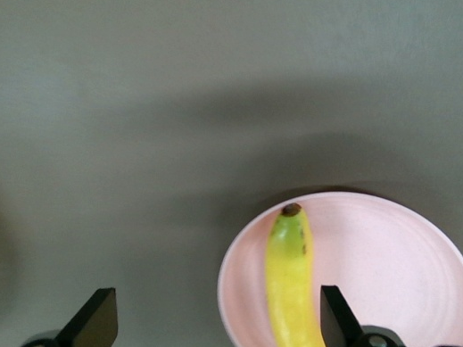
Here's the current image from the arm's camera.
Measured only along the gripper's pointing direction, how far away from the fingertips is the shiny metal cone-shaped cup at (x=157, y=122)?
not in the image
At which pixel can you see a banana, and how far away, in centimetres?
(x=292, y=300), 27.1cm
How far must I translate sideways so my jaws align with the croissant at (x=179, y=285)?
no croissant in view
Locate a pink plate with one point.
(x=390, y=281)
